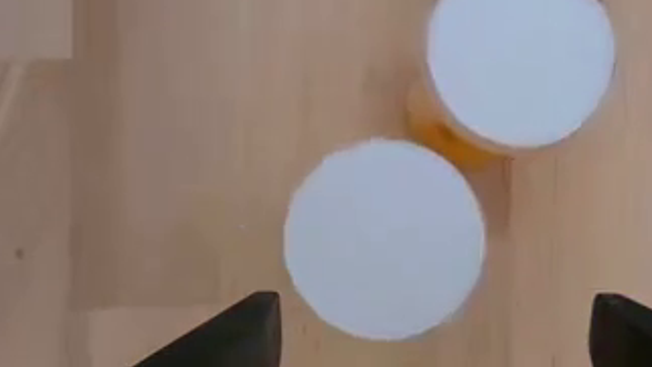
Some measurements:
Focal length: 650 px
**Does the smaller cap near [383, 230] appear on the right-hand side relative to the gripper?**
No

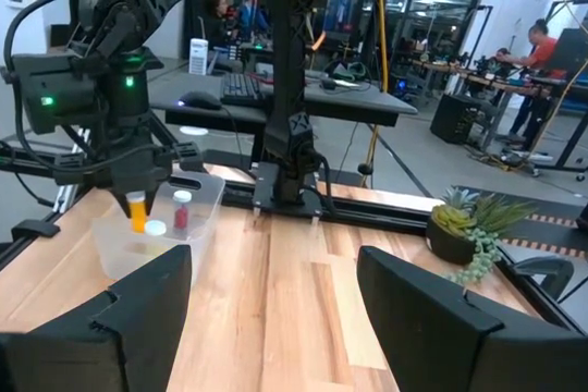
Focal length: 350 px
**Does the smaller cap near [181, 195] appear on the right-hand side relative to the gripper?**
No

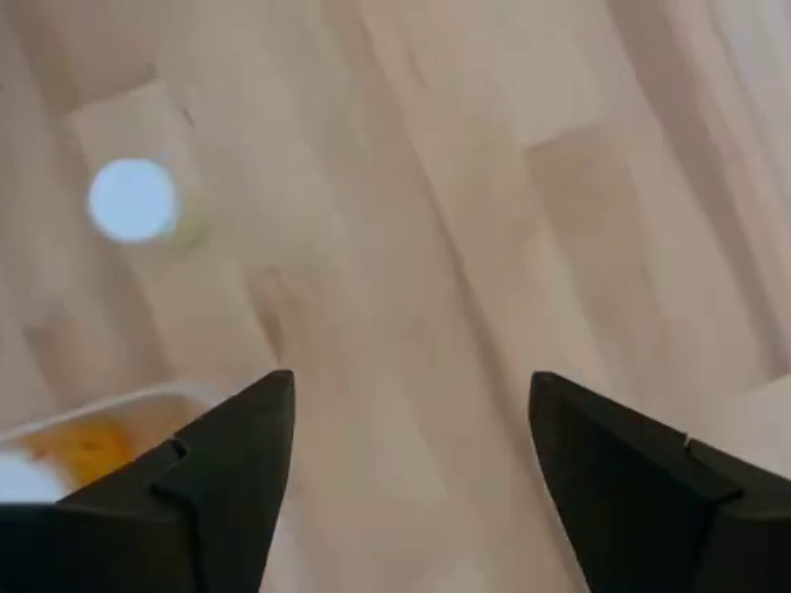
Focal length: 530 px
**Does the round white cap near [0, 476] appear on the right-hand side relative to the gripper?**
No

